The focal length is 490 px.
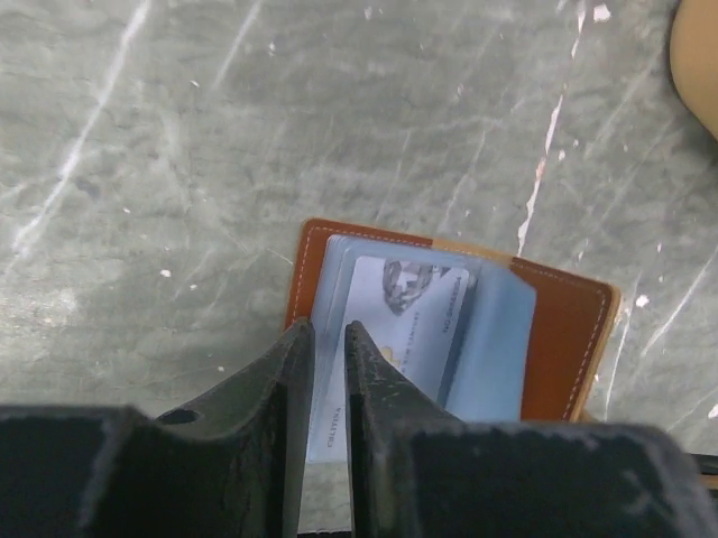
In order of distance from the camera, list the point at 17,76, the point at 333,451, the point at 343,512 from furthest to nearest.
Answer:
the point at 343,512 > the point at 333,451 > the point at 17,76

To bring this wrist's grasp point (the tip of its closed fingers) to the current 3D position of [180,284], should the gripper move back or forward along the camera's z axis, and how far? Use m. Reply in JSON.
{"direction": "forward", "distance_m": 0.031}

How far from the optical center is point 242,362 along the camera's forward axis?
0.195 meters

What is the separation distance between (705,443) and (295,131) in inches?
12.31

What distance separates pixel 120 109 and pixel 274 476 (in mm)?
139

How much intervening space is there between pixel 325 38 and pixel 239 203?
0.068 meters

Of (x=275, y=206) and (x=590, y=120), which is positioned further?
(x=590, y=120)

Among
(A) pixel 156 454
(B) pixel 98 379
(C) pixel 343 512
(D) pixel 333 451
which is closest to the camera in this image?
(A) pixel 156 454

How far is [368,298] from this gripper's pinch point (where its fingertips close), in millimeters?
45

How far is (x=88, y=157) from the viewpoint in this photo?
16.0 centimetres

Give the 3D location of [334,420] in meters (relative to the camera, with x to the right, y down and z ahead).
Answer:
(-0.010, 0.063, 0.201)

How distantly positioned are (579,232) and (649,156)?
0.051m

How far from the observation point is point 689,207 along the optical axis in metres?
0.251

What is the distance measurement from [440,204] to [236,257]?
8.7cm

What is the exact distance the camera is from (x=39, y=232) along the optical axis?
0.161 meters

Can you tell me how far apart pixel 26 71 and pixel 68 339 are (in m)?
0.091

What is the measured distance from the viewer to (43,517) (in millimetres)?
29

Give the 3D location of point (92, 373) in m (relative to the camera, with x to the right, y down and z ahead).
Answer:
(-0.100, 0.039, 0.178)

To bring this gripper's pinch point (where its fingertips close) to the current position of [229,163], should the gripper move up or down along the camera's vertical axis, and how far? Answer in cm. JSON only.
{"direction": "up", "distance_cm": 5.7}

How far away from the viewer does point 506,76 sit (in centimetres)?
20.1

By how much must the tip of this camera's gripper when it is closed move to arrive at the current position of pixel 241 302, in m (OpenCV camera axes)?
(-0.037, -0.005, 0.040)

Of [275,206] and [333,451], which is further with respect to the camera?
[333,451]

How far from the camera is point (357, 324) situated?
0.476 ft

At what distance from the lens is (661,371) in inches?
10.79

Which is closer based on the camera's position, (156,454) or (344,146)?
(156,454)

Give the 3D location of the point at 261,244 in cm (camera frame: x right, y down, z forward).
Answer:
(-3.7, -0.9, 18.6)

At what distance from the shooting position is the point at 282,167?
182 millimetres
